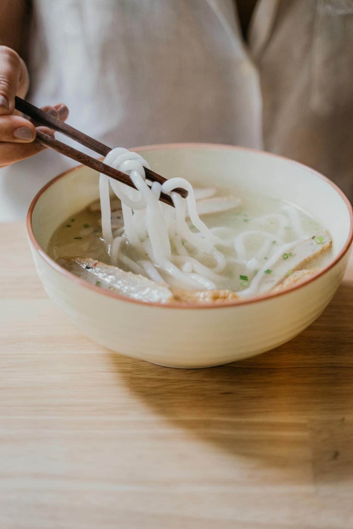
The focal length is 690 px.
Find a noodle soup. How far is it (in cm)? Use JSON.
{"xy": [235, 246], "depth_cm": 42.7}
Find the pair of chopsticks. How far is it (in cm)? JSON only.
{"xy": [86, 143], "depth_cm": 40.2}
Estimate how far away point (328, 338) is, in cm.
38.4
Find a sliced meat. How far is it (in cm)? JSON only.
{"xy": [117, 280], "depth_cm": 37.2}
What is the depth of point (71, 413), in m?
0.343
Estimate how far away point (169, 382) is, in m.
0.357
